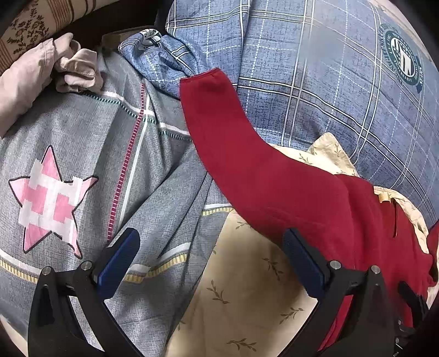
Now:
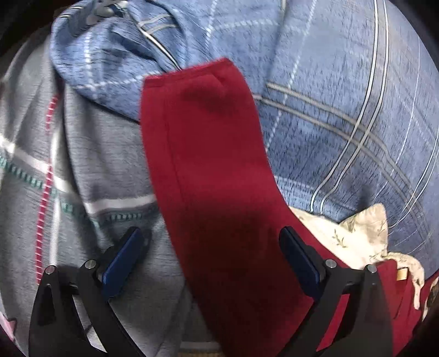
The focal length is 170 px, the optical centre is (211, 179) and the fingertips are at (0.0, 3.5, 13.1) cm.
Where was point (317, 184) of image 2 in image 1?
[281, 128]
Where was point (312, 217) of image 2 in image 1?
[283, 147]
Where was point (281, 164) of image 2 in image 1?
[256, 119]
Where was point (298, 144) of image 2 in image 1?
[262, 105]
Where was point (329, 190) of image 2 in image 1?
[290, 130]
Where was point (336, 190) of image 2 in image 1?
[294, 130]
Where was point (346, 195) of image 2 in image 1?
[303, 132]
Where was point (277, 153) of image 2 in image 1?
[252, 113]
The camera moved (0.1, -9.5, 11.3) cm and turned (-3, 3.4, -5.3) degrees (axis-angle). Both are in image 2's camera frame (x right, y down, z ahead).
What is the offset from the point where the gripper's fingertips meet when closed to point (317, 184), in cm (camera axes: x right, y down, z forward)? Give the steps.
Same point in image 1: (281, 128)
Lens distortion: too large to triangulate
Depth by eye ≈ 15.2 cm
Right of the camera ≈ 11.0 cm
Down from the camera ≈ 0.5 cm
Offset = (right, down, depth) - fingertips = (11.0, 0.5, 15.2) - (0.0, 3.5, 13.1) = (11.0, -3.0, 2.1) cm
Is that point where the fingertips would close? no
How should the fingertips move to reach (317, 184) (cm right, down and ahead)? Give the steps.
Same point in image 1: (281, 128)
Lens distortion: too large to triangulate
Depth by eye ≈ 15.2 cm
Right of the camera ≈ 11.1 cm
Down from the camera ≈ 0.5 cm
Offset = (right, down, depth) - fingertips = (11.1, 0.5, 15.2) - (0.0, 3.5, 13.1) = (11.1, -3.0, 2.1) cm
Is that point where the fingertips would close? no
